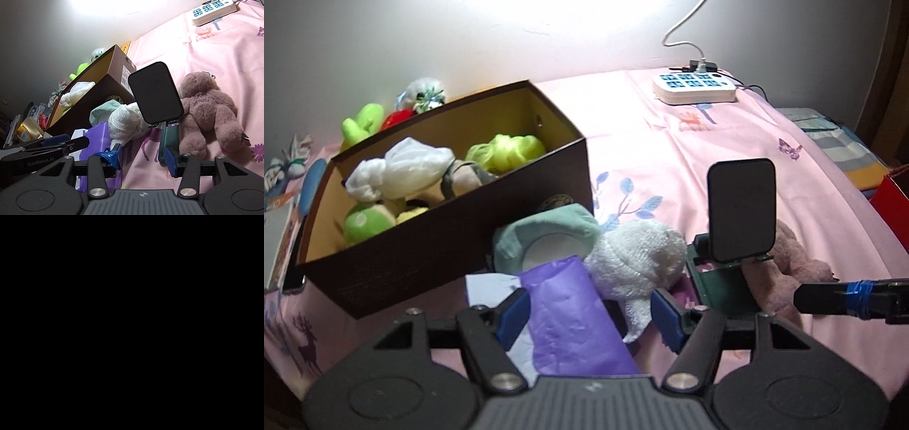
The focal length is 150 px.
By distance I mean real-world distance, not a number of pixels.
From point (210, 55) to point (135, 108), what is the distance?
0.722 feet

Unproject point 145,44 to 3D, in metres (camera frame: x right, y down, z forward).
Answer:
(0.056, -0.267, 0.617)

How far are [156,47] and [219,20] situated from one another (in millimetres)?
251

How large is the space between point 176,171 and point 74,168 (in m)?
0.064

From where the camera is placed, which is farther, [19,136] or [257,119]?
[19,136]

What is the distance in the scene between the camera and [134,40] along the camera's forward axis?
73.7cm

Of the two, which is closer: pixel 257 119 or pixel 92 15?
pixel 257 119

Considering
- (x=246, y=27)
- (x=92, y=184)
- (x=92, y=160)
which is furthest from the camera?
(x=246, y=27)

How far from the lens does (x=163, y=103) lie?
220 mm

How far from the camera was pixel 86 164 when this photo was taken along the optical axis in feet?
0.290

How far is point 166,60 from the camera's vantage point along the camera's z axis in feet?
1.419

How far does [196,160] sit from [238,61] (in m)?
0.264

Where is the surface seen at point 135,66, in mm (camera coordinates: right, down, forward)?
(10, -142, 526)

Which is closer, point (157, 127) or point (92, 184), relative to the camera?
point (92, 184)

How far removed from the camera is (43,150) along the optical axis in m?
0.166

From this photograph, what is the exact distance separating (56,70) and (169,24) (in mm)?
782

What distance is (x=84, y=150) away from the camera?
0.990 ft

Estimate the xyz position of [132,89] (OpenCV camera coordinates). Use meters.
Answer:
(0.000, -0.029, 0.242)

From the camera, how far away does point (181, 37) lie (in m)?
0.461

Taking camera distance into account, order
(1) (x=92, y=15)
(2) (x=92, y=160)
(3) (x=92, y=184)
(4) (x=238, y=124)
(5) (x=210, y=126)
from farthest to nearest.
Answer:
(1) (x=92, y=15) → (5) (x=210, y=126) → (4) (x=238, y=124) → (2) (x=92, y=160) → (3) (x=92, y=184)

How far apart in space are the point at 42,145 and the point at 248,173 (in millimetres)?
290

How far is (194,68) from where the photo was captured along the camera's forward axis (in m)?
0.323

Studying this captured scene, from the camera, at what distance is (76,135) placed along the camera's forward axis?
339 mm
